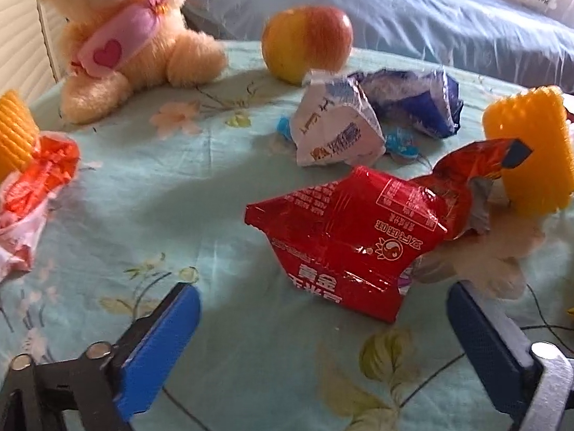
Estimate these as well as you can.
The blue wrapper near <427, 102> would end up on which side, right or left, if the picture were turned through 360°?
right
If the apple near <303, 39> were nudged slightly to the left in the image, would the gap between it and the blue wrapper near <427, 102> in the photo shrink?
no
